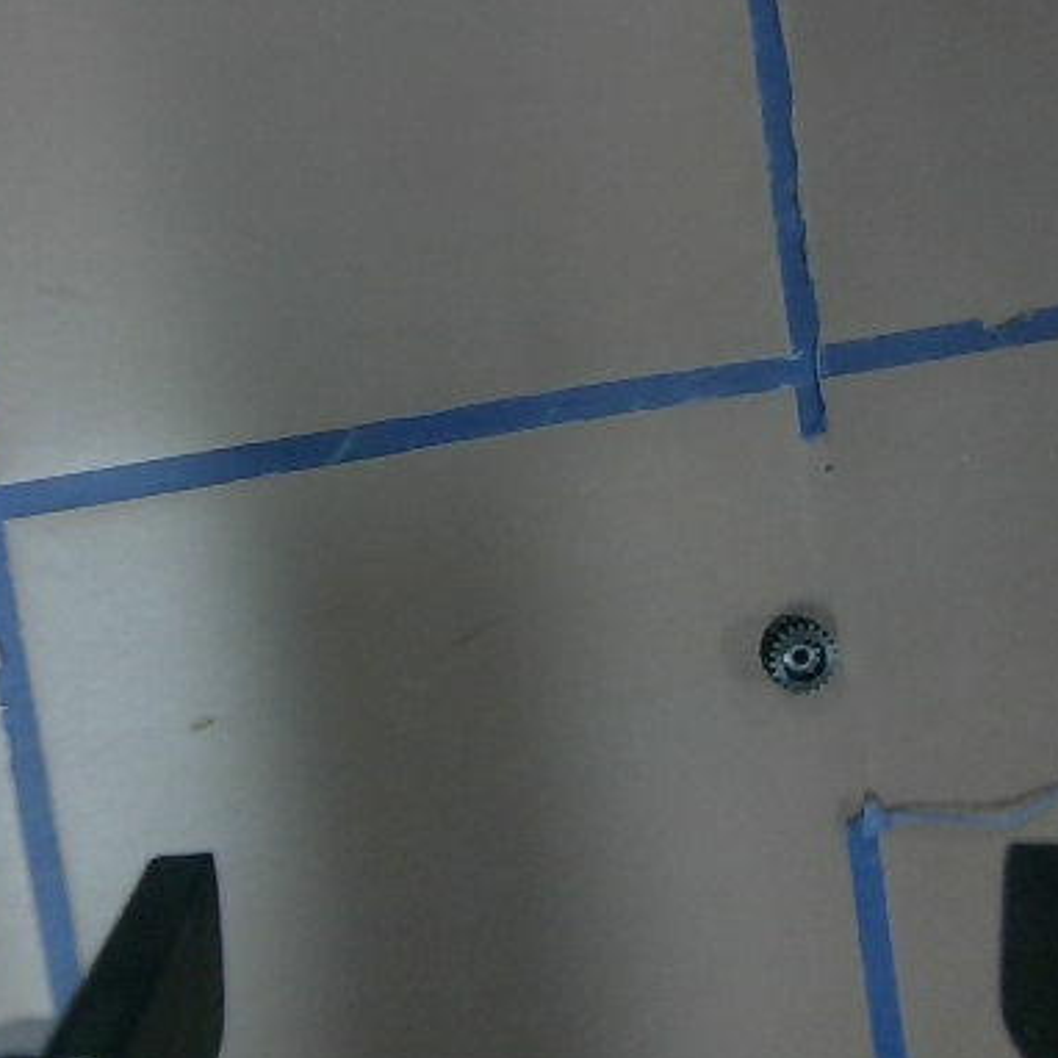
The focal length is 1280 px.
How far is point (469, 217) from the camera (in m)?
0.37
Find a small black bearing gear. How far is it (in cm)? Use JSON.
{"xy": [801, 652], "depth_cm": 38.6}
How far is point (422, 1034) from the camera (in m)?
0.39
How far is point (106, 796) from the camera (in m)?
0.37
